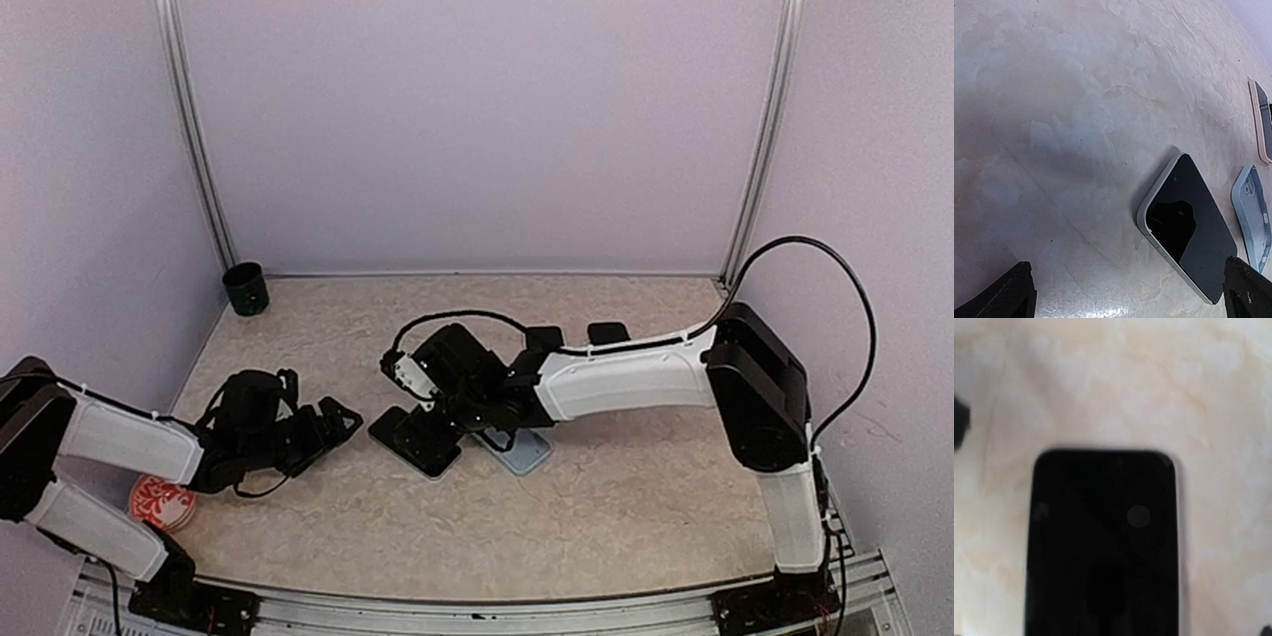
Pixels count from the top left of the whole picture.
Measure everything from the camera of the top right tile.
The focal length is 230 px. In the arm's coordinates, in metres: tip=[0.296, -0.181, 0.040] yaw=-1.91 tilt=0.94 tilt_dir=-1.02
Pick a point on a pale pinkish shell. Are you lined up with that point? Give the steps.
Pale pinkish shell: pixel (1263, 123)
Where the gripper would land, going straight down: (1087, 262)
Gap right in the image ≈ 0.317 m
Gap up in the image ≈ 0.160 m
Image right, in the arm's axes = (cos(yaw), sin(yaw)) = (cos(-1.91), sin(-1.91)) = (-0.333, -0.943)
Image up, in the arm's axes = (-sin(yaw), cos(yaw)) = (0.943, -0.333)
Move = gap right × image right + gap up × image up = 0.317 × (-0.333, -0.943) + 0.160 × (0.943, -0.333) = (0.045, -0.352) m
Goal = tip + move = (0.296, -0.181) + (0.045, -0.352) = (0.341, -0.533) m
Distance to move = √(0.045² + (-0.352)²) = 0.355 m
Lined up (within 0.02 m)? 0.355 ≥ 0.02, so no
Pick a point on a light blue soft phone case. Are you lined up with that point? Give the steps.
Light blue soft phone case: pixel (1254, 215)
Where the gripper would land, going straight down: (1087, 262)
Gap right in the image ≈ 0.252 m
Gap up in the image ≈ 0.013 m
Image right, in the arm's axes = (cos(yaw), sin(yaw)) = (cos(-1.91), sin(-1.91)) = (-0.333, -0.943)
Image up, in the arm's axes = (-sin(yaw), cos(yaw)) = (0.943, -0.333)
Move = gap right × image right + gap up × image up = 0.252 × (-0.333, -0.943) + 0.013 × (0.943, -0.333) = (-0.072, -0.242) m
Goal = tip + move = (0.296, -0.181) + (-0.072, -0.242) = (0.224, -0.423) m
Distance to move = √((-0.072)² + (-0.242)²) = 0.252 m
Lined up (within 0.02 m)? 0.252 ≥ 0.02, so no
